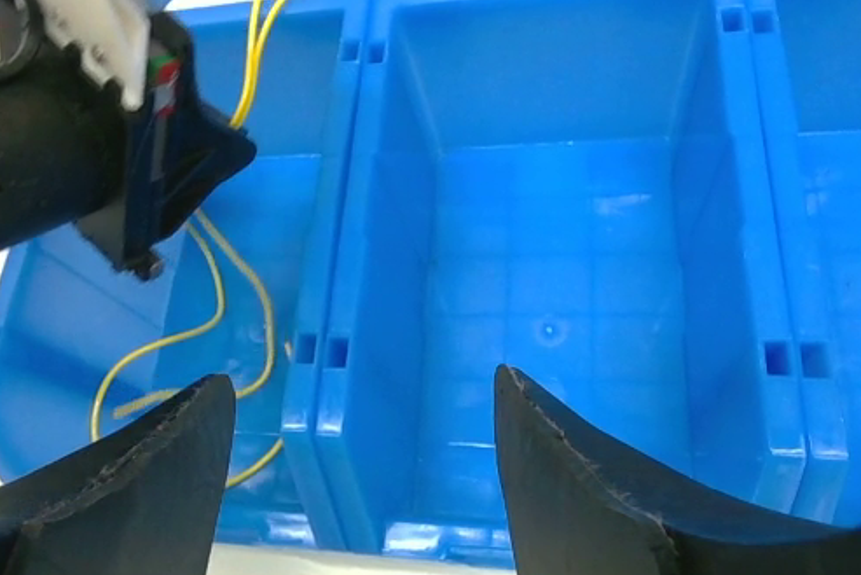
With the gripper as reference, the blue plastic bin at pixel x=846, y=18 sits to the right.
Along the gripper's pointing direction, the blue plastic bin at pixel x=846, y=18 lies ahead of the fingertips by 20 cm.
